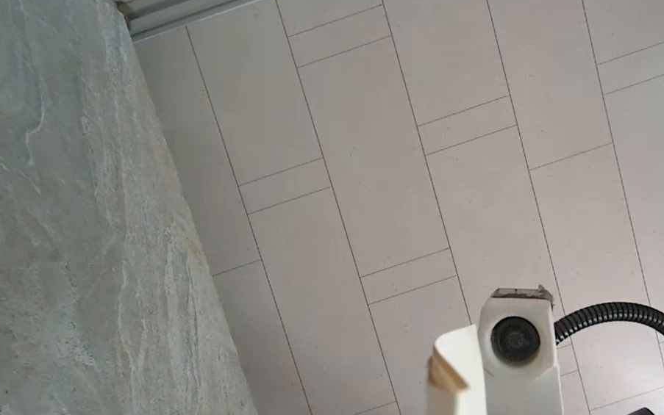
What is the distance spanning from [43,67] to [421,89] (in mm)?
413

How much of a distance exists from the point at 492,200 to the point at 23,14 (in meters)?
0.52

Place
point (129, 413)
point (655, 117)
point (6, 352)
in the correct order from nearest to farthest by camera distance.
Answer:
1. point (6, 352)
2. point (129, 413)
3. point (655, 117)

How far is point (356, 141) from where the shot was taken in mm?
690

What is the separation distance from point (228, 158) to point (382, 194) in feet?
0.70

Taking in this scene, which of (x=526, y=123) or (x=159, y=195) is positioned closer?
(x=159, y=195)

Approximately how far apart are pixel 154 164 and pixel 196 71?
0.580ft

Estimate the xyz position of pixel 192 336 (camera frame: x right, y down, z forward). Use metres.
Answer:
(-0.145, 0.131, 0.541)

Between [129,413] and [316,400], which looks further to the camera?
[316,400]

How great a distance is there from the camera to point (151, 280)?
0.50 meters

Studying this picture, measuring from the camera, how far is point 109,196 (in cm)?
48.9

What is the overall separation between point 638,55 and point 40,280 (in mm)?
706

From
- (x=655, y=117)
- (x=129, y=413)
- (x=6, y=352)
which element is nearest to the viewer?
(x=6, y=352)

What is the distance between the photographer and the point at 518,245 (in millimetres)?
656

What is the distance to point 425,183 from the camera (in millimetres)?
676

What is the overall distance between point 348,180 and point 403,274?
0.467 feet

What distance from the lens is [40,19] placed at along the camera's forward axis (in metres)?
0.49

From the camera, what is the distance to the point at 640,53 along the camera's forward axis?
0.64m

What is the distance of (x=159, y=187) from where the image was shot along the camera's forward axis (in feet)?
1.94

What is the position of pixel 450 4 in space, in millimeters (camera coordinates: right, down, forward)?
(160, -245, 674)

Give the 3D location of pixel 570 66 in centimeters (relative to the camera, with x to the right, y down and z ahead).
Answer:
(32.2, -17.6, 65.0)

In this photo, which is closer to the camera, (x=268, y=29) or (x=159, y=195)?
(x=159, y=195)

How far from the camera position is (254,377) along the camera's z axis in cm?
70.3
